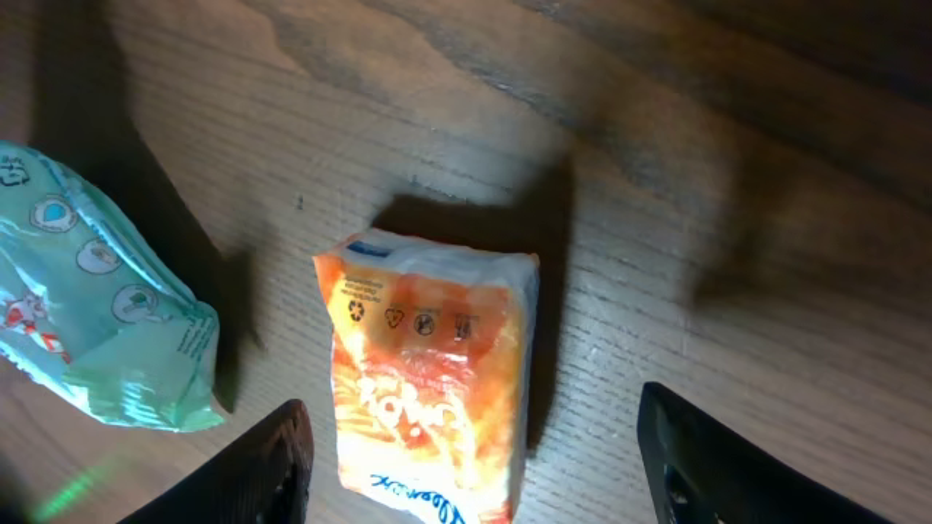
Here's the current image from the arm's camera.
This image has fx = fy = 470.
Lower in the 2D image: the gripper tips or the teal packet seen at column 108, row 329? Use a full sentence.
The gripper tips are lower in the 2D image.

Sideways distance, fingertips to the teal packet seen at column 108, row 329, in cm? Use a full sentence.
The lateral shift required before the jaws line up with the teal packet seen at column 108, row 329 is 10.5 cm left.

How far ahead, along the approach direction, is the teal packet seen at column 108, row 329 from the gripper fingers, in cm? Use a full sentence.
The gripper's remaining advance to be level with the teal packet seen at column 108, row 329 is 4.5 cm.

